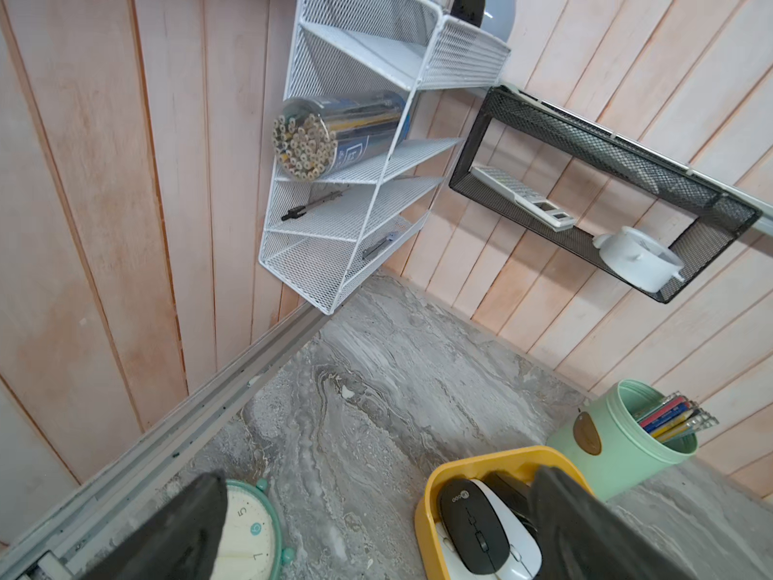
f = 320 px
the move, not forward, that aims the claw at the box located at <426, 501>? Roughly is fine. Answer: The move is 2 inches right and 11 inches down.
find the forward offset of the box located at <426, 501> from the fingertips along the tool axis
Roughly is fine. Answer: 7 inches along the approach axis.
